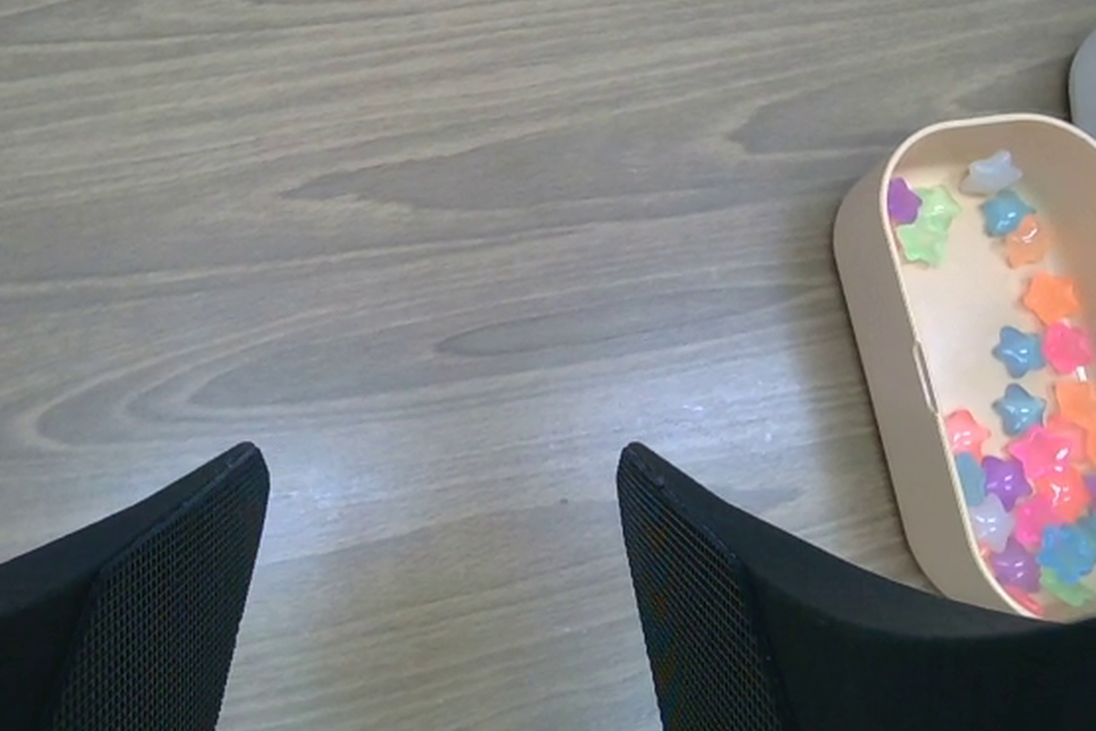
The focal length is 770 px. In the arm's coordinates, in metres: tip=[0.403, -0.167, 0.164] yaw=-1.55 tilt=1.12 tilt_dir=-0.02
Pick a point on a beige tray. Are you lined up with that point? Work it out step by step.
Beige tray: pixel (923, 361)
Going straight down, the gripper lands at: (423, 508)
Offset right in the picture: about 0.174 m
Offset up in the picture: about 0.049 m
Picture right, in the arm's axes = (cos(yaw), sin(yaw)) = (cos(-1.55), sin(-1.55)) = (0.021, -1.000)
Picture up, in the arm's axes = (-sin(yaw), cos(yaw)) = (1.000, 0.021)
Move = offset right * picture right + offset up * picture up = 0.174 * (0.021, -1.000) + 0.049 * (1.000, 0.021) = (0.053, -0.173) m
Goal = tip + move = (0.403, -0.167) + (0.053, -0.173) = (0.456, -0.340) m
Distance to move = sqrt(0.053^2 + (-0.173)^2) = 0.181 m
Lined up (within 0.02 m)? 0.181 >= 0.02, so no
